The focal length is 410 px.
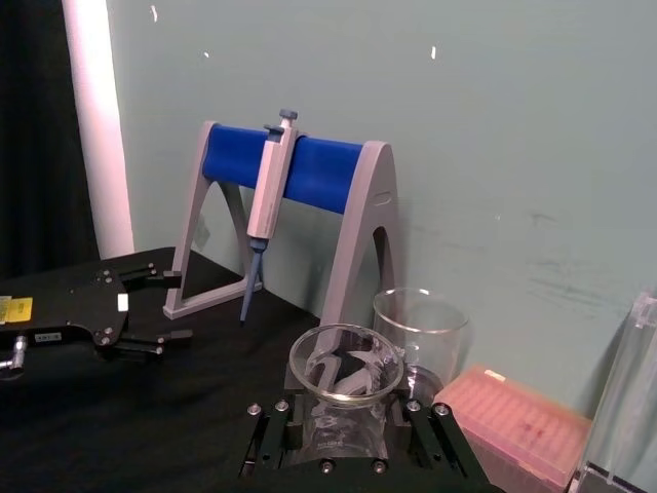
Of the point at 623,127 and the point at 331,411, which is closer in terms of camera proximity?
the point at 331,411

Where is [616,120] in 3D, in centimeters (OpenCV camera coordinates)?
(22.9, -10.0, 31.6)

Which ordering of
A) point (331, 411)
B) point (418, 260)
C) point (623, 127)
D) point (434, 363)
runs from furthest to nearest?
point (418, 260) → point (434, 363) → point (623, 127) → point (331, 411)

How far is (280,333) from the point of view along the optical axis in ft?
1.851

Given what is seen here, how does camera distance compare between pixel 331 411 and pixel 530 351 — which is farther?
pixel 530 351

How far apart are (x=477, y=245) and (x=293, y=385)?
12.81 inches

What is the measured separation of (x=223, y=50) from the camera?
25.51 inches

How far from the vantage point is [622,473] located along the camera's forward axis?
1.191 feet

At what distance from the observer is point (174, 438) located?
37.7cm

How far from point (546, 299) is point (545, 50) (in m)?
0.222

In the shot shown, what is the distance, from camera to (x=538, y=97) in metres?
0.352

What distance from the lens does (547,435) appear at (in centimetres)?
33.9

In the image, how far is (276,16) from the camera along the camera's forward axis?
55.2 cm

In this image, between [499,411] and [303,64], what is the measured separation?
1.538 feet

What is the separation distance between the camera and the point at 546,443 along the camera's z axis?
13.09 inches

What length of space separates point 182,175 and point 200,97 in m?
0.180

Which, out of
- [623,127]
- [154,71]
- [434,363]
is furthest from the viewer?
[154,71]

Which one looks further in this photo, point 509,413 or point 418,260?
point 418,260

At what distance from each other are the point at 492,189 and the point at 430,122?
97 mm

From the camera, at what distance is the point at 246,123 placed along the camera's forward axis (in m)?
0.645

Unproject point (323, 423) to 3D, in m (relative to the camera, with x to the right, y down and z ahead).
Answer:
(-0.001, 0.063, 0.143)

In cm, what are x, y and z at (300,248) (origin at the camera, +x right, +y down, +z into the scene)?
(-3.9, 0.2, 61.9)

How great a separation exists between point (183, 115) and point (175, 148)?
0.267 ft
